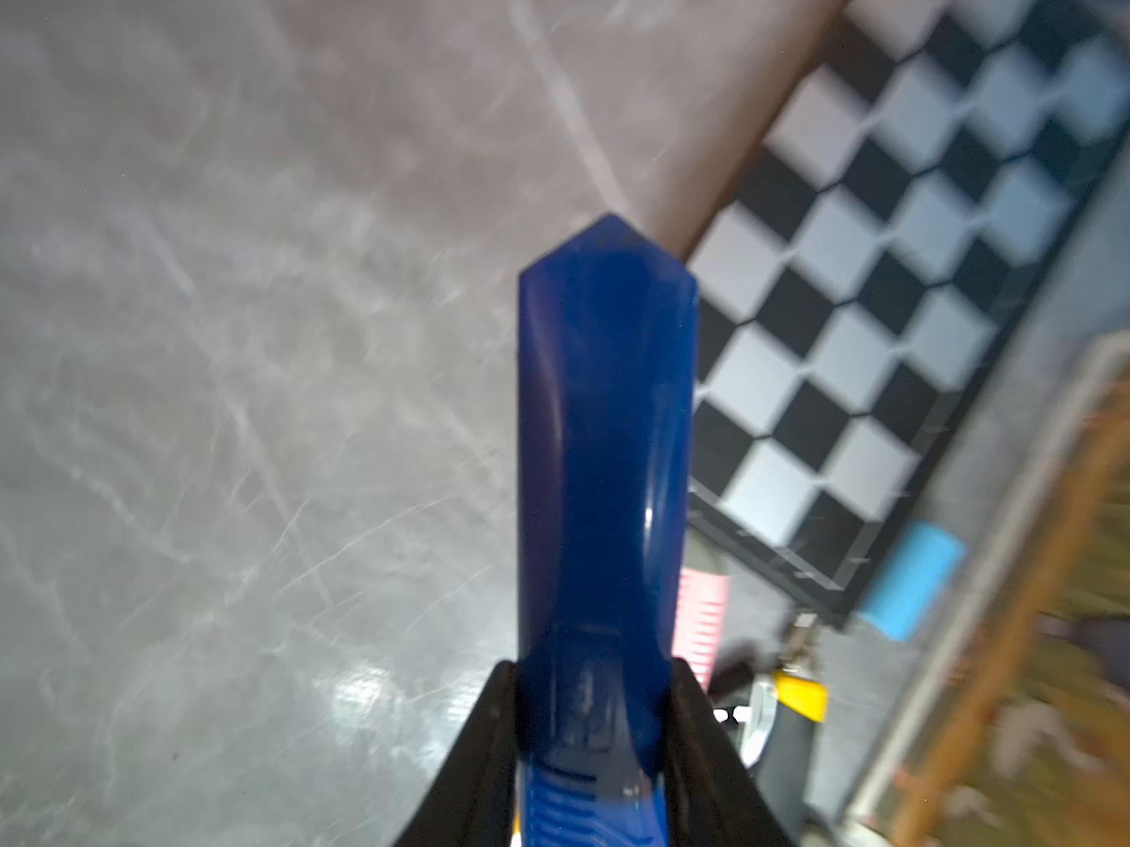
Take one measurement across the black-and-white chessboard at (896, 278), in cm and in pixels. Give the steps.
Actual size: about 15.8 cm
Opposite edges: (738, 188), (1004, 340)
Apparent size = sqrt((1004 - 738)^2 + (340 - 188)^2) = 306 px
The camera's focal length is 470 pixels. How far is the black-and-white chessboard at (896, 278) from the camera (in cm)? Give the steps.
Depth = focal length * actual size / apparent size = 470 * 15.8 / 306 = 24.3 cm
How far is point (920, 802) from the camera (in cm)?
28.2
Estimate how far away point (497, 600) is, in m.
0.244
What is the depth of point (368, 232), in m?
0.231
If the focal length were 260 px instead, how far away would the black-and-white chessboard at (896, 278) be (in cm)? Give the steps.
Depth = focal length * actual size / apparent size = 260 * 15.8 / 306 = 13.4 cm
